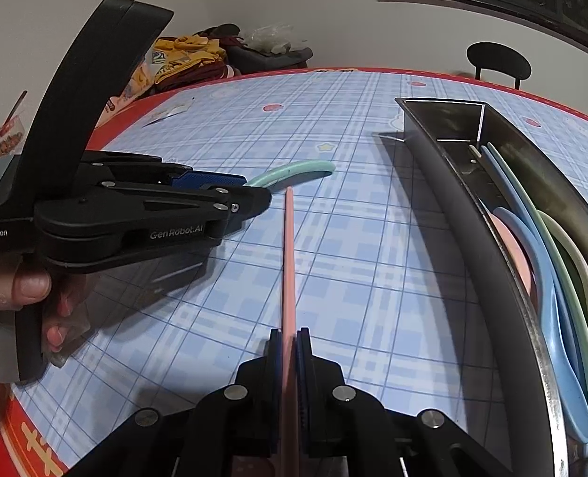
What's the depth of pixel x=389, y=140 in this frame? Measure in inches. 9.9 inches
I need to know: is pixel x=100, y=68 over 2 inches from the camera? Yes
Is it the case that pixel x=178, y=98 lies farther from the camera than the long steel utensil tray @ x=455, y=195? Yes
